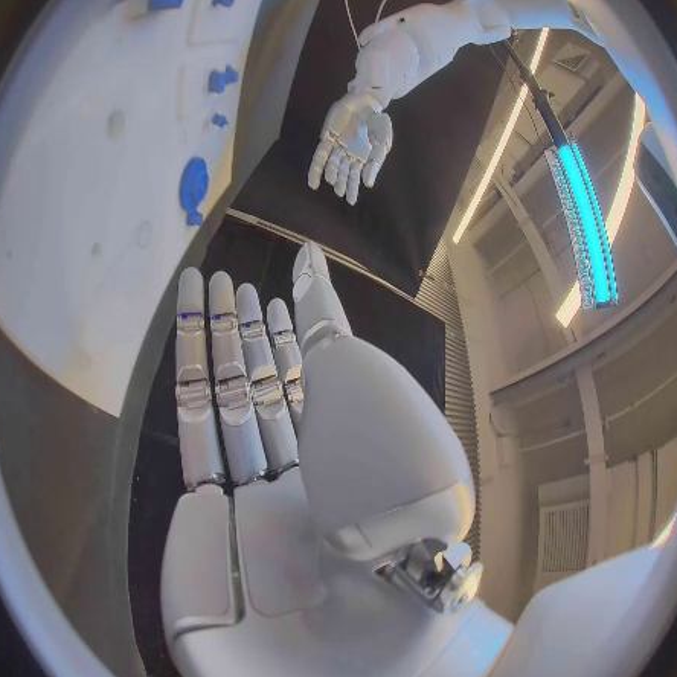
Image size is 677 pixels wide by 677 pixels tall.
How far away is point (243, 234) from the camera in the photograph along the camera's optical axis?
0.887 meters

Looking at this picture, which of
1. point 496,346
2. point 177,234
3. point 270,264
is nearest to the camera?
point 177,234

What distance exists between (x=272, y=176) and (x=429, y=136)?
0.760 metres

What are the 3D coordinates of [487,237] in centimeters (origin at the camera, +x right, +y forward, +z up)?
(207.9, 231.5, 114.3)

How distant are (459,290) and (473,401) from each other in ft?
2.705

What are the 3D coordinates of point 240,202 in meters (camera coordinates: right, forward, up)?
(-0.496, 0.888, 0.551)

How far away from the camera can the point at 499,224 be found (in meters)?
2.171

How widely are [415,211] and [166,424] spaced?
1.360 m

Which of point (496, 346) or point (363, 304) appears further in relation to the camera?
point (496, 346)

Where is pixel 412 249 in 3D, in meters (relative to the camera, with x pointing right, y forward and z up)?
(0.402, 1.043, 0.390)

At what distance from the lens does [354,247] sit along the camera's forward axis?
1.039 metres

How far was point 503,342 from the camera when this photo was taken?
1.841 meters

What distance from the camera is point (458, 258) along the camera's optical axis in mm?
1901

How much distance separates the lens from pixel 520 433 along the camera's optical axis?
4.614 ft

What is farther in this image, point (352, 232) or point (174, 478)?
point (352, 232)

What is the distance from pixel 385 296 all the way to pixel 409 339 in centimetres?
23.1

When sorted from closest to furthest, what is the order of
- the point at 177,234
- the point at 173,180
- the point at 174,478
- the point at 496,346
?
the point at 173,180 → the point at 177,234 → the point at 174,478 → the point at 496,346

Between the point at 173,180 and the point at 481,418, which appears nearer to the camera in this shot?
the point at 173,180

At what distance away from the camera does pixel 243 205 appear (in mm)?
901

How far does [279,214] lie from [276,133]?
1.274 feet

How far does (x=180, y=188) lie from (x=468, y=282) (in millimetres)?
2251

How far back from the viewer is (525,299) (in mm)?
1721

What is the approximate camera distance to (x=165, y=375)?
0.654m
